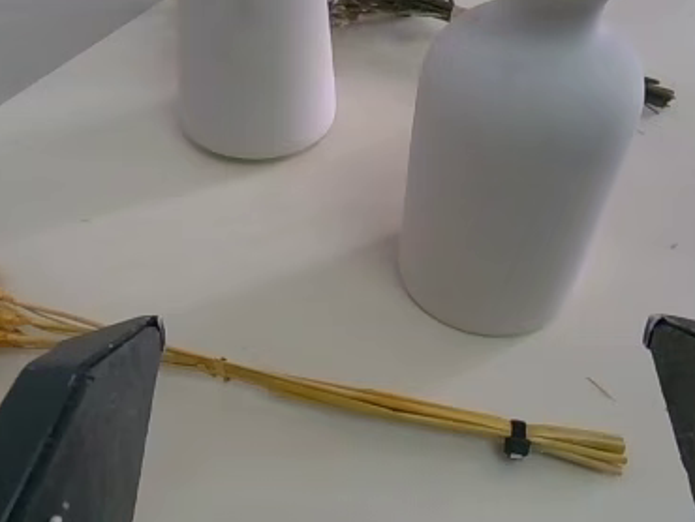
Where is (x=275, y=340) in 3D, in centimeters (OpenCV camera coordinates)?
(-2.9, 3.2, 29.3)

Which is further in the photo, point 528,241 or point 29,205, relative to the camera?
point 29,205

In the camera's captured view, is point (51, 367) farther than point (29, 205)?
No

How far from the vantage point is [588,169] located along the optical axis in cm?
24.9

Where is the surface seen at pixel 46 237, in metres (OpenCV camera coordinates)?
(-0.137, -0.011, 0.332)

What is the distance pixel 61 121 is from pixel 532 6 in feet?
0.88

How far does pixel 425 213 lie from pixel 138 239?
5.37 inches

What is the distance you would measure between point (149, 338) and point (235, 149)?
10.90 inches

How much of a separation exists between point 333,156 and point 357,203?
3.8cm

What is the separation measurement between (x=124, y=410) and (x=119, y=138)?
0.32 meters

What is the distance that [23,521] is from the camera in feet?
0.20

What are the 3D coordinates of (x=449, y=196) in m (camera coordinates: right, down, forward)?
(0.036, -0.023, 0.263)

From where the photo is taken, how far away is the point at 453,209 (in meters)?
0.27

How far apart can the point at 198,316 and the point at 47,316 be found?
0.197ft

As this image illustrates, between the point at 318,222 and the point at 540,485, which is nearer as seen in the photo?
the point at 540,485

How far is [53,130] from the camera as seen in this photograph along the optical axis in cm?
38.8

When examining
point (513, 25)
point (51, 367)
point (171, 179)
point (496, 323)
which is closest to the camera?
point (51, 367)

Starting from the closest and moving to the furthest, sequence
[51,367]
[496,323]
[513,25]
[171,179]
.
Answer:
[51,367], [513,25], [496,323], [171,179]

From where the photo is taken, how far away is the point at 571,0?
0.721ft

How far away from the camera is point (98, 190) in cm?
35.6

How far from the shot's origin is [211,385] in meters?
0.28

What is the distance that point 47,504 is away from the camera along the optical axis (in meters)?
0.06

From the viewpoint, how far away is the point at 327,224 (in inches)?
13.52
